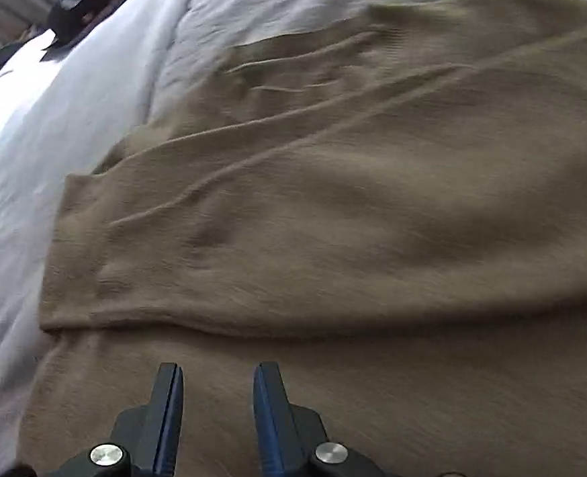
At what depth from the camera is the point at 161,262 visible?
0.24 meters

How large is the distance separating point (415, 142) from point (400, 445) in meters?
0.14

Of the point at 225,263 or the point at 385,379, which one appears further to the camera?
the point at 225,263

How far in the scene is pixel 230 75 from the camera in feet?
0.94

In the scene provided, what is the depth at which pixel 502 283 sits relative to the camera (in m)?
0.15

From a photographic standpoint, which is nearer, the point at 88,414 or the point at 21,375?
the point at 88,414

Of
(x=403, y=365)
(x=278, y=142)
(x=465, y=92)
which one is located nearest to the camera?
(x=403, y=365)

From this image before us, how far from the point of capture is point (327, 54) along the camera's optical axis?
0.868ft

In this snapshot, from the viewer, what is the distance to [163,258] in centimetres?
23.8

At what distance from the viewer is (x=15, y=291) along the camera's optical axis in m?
0.34

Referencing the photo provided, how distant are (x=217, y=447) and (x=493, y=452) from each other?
0.12m

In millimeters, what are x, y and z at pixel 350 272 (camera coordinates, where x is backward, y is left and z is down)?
(-183, -25, 15)

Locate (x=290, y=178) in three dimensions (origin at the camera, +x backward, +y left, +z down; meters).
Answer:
(-0.227, 0.001, -0.033)

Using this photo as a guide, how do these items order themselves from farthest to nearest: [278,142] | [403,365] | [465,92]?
[278,142], [465,92], [403,365]

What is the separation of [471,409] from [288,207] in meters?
0.13

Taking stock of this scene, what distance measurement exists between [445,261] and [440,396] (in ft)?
0.18

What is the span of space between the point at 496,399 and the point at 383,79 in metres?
0.18

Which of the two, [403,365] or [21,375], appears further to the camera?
[21,375]

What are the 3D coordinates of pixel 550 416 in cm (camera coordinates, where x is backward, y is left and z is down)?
(-11.2, -9.1, 5.6)

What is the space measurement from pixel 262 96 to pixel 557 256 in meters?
0.21

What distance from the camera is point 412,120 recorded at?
0.684ft

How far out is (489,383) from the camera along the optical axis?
0.424 ft

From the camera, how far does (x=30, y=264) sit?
34.4cm
